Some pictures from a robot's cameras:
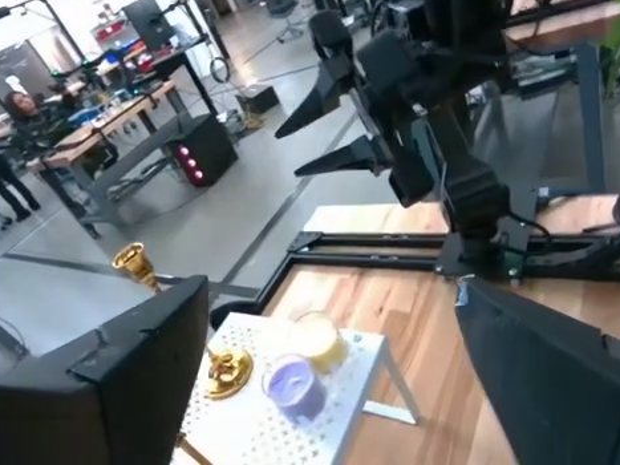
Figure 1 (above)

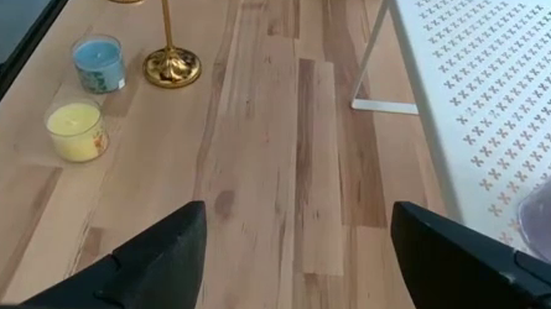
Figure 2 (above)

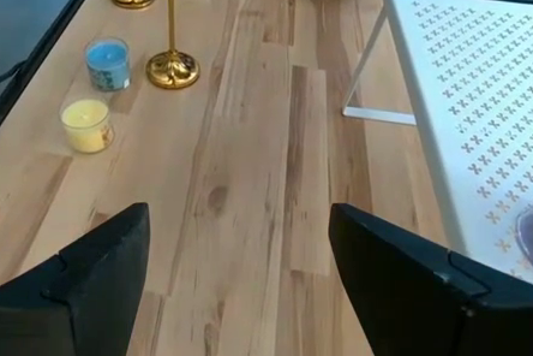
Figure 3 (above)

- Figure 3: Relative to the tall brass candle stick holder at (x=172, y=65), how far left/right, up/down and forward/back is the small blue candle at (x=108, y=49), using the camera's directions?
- left: 74 mm, up: 15 mm, back: 19 mm
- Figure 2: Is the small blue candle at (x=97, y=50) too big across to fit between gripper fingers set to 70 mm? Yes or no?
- no
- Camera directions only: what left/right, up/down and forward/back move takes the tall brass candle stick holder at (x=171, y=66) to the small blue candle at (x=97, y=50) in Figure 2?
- left: 74 mm, up: 12 mm, back: 29 mm
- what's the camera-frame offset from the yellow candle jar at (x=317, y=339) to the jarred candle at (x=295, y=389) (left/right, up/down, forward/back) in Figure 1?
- left: 24 mm, down: 36 mm, back: 48 mm
